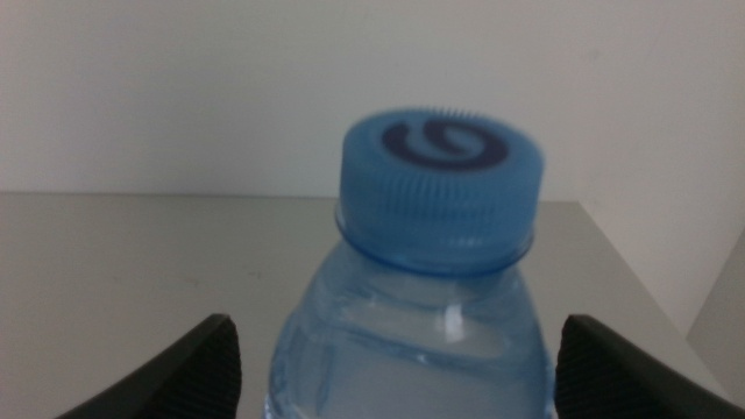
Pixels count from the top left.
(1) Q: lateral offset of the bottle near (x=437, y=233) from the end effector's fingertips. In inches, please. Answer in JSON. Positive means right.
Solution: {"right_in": 1.3}
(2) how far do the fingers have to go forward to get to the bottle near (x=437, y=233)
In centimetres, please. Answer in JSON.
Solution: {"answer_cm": 20.3}
